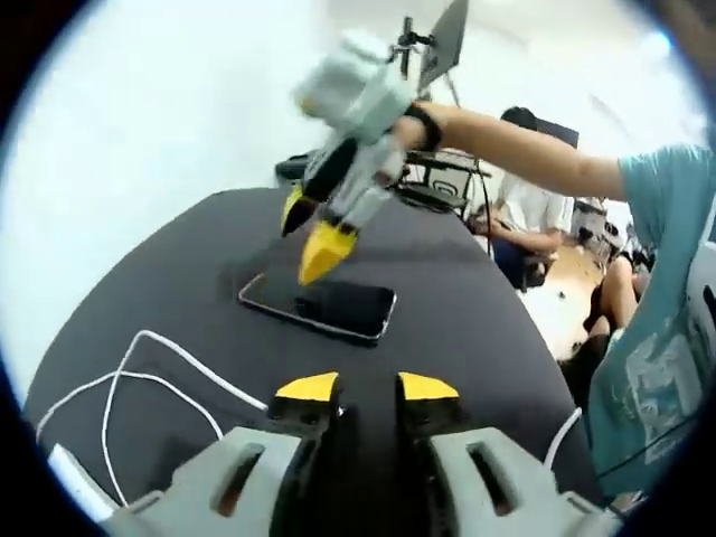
does the camera sit more than 0.1 m from the phone near (x=318, y=304)
True or false?
=> True
distance from camera to the point at (x=507, y=356)?
=> ~0.194 m
How much further away from here is the point at (x=231, y=254) than the point at (x=332, y=319)?
=> ~0.093 m
i need the depth for the point at (x=359, y=246)
=> ~0.359 m
Which of these two is further from the camera: the point at (x=527, y=360), the point at (x=212, y=243)?
=> The point at (x=212, y=243)
